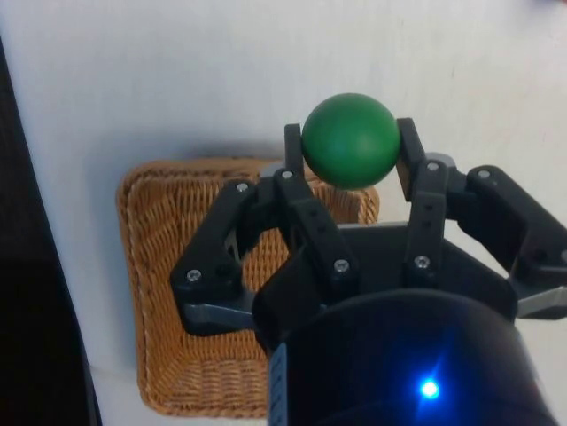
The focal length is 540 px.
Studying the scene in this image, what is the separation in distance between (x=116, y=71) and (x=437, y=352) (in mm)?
360

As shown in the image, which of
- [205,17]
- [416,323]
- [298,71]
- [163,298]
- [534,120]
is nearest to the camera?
[416,323]

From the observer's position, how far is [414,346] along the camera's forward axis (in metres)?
0.11

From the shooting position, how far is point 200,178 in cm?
38.3

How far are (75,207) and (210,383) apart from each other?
0.23 m

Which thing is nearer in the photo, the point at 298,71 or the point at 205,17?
the point at 205,17

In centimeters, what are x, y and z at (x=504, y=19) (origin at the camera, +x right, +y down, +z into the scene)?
(15.7, -14.5, 38.9)

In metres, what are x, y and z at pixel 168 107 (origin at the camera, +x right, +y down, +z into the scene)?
(-0.090, -0.089, 0.419)

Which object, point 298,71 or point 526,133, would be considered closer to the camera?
point 298,71

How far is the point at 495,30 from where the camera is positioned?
1.292ft

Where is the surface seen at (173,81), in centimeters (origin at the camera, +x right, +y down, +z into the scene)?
(-8.4, -10.6, 40.6)

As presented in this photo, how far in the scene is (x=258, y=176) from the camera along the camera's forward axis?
0.38 meters

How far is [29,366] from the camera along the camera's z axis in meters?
1.31

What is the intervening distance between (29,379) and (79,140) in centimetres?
105.9

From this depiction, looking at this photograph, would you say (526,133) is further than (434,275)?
Yes

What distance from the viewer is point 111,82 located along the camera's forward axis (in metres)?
0.41

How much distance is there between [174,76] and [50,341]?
115.5 centimetres

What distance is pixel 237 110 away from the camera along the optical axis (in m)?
0.42

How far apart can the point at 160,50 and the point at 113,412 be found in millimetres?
447

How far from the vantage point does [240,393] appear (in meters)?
0.56

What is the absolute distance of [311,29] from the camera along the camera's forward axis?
387 mm

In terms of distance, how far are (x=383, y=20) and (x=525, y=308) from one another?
29.0 centimetres

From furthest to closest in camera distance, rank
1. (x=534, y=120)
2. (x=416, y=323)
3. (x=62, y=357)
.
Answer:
(x=62, y=357) → (x=534, y=120) → (x=416, y=323)
